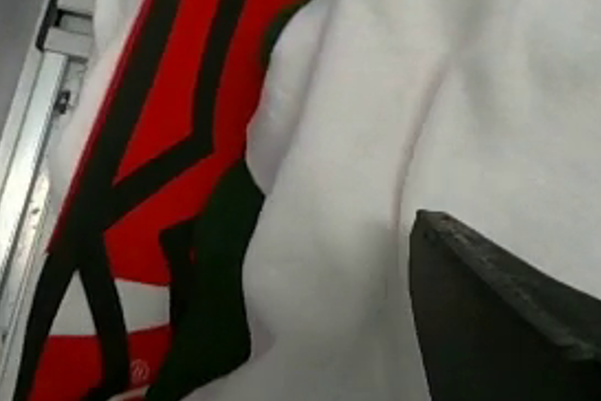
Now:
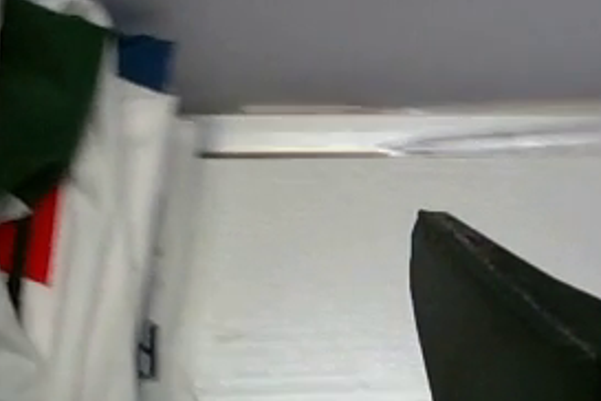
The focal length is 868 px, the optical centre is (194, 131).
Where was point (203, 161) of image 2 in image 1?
out of view
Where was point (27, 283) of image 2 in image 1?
out of view
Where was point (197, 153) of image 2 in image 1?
out of view
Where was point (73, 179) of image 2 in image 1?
out of view
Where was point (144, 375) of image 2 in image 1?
out of view
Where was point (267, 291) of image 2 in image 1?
out of view
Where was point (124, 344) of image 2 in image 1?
out of view
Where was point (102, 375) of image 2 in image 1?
out of view
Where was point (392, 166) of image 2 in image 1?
out of view
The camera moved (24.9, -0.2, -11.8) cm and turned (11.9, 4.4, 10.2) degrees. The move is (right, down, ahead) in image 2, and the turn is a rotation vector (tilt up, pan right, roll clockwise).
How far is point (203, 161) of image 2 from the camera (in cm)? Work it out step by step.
Same point in image 1: out of view, so can't triangulate
Depth by eye ≈ 40.1 cm
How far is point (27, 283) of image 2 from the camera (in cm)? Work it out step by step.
Same point in image 1: out of view, so can't triangulate
Depth by eye ≈ 28.8 cm
